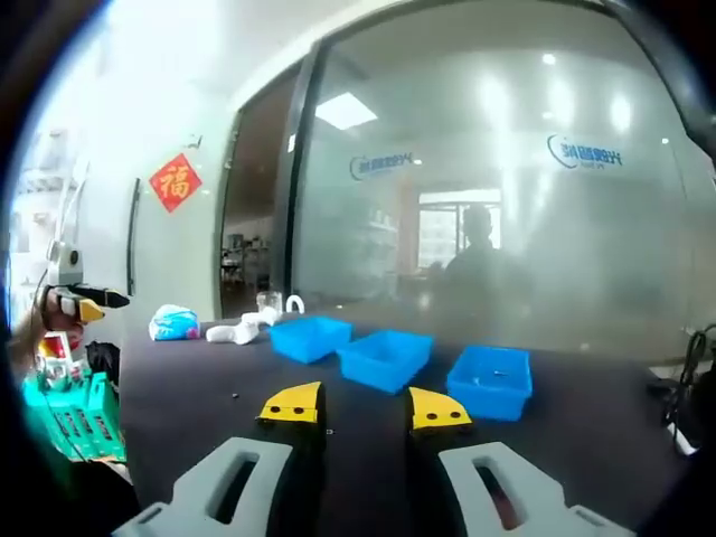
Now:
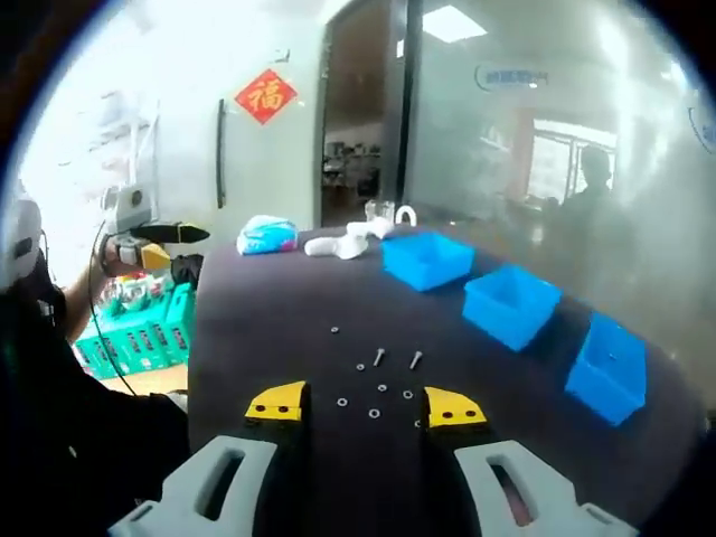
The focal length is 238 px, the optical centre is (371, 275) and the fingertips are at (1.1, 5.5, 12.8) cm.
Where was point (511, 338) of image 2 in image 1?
[389, 384]
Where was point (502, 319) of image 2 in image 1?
[379, 371]
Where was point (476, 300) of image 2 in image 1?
[351, 360]
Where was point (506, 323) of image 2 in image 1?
[382, 373]
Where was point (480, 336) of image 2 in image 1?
[360, 388]
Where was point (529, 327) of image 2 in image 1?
[406, 372]
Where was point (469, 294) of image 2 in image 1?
[343, 356]
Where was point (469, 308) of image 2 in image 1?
[346, 367]
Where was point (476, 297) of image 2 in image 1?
[351, 357]
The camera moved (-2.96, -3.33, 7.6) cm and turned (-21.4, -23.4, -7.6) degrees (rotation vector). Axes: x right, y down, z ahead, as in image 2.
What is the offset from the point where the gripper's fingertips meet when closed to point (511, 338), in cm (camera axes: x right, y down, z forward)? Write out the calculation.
Same point in image 1: (389, 384)
Lens distortion: large, but it has little effect on this depth
Without the rotation = (389, 384) rotated by (21.4, 23.4, 7.6) degrees = (480, 301)
Disparity in y = 301 - 338 = -37 px
Pixels from centre = 301 - 275 = 26 px
Depth = (focal length * move down - pixels from centre * move ahead) / disparity = (238 * (-3.33) - 26 * 7.6) / (-37) = (-792.54 - 197.6) / (-37) = -990.14 / (-37) = 26.8 cm
Right of the camera ~ 18.7 cm
Down from the camera ~ 8.3 cm
From the fingertips = (right, down, depth) - fingertips = (18.7, 8.3, 26.8) - (1.1, 5.5, 12.8) = (17.6, 2.8, 14.0) cm
Is that point where the fingertips would close? no
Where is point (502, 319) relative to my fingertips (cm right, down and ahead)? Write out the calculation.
Same point in image 1: (379, 371)
Lens distortion: too large to triangulate
Estimated depth ~ 27.2 cm
Right of the camera ~ 17.1 cm
Down from the camera ~ 5.7 cm
From the fingertips = (right, down, depth) - fingertips = (17.1, 5.7, 27.2) - (1.1, 5.5, 12.8) = (16.0, 0.2, 14.4) cm
Is that point where the fingertips would close? no
